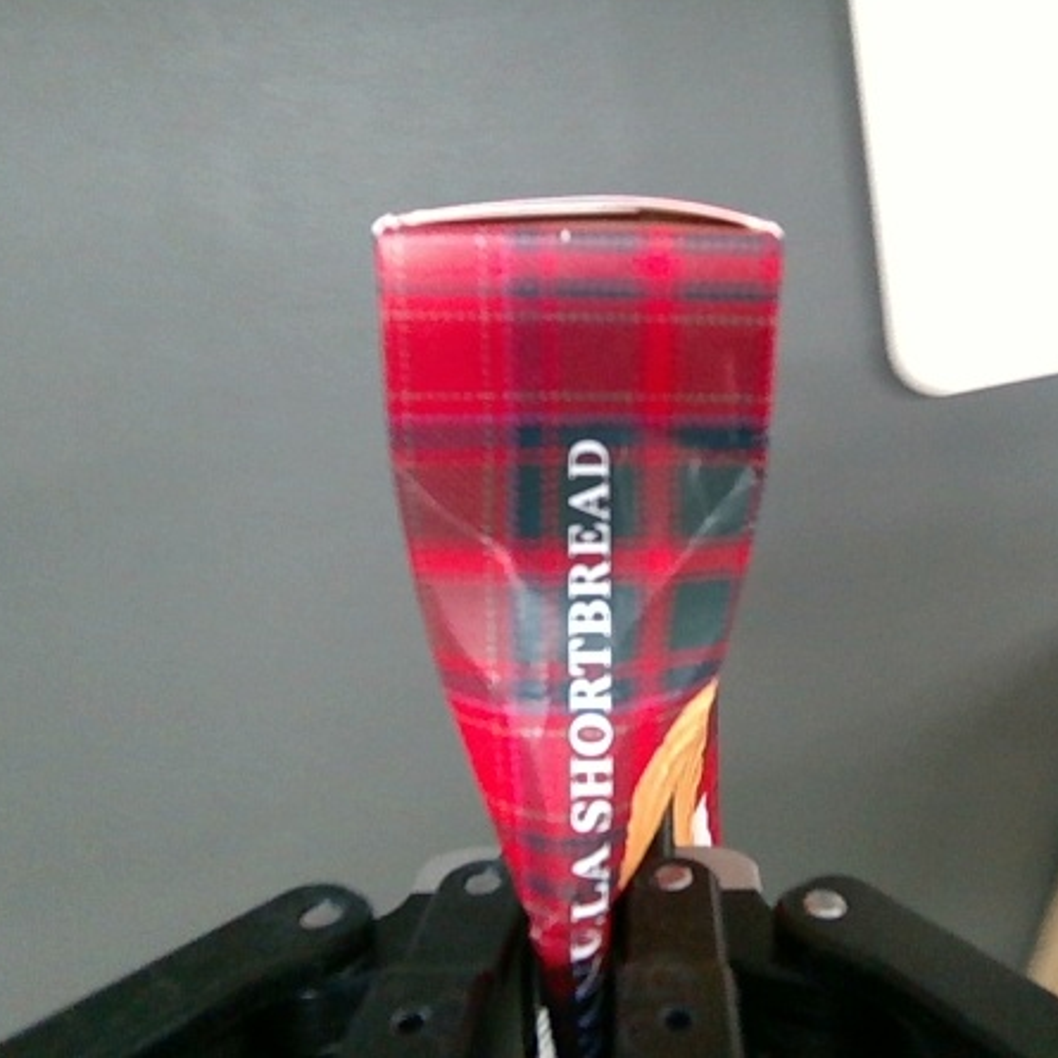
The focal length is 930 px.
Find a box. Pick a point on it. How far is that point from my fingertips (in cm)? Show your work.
Where the fingertips would meet: at (592, 795), depth ≈ 16.3 cm
Box: at (583, 512), depth ≈ 10.0 cm
Forward = object depth - fingertip depth = 10.0 - 16.3 = -6.3 cm
Right of the fingertips ≈ 0.4 cm
Down from the fingertips ≈ -5.1 cm
Total distance = √(forward² + right² + down²) = √((-6.3)² + 0.4² + (-5.1)²) = 8.1 cm
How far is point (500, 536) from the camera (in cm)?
10.1
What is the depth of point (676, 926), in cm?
10.5
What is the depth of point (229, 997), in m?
0.095
